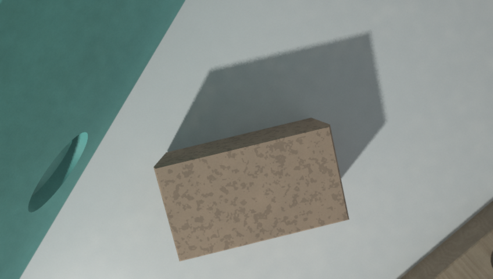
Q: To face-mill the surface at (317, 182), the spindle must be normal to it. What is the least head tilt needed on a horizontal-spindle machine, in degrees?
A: About 90 degrees
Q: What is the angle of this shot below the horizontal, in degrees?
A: About 82 degrees
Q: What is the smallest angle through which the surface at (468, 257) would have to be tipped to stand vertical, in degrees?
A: About 90 degrees
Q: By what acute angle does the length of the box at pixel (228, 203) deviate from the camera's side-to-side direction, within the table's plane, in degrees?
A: About 13 degrees
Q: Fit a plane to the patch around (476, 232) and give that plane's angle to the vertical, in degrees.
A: About 0 degrees
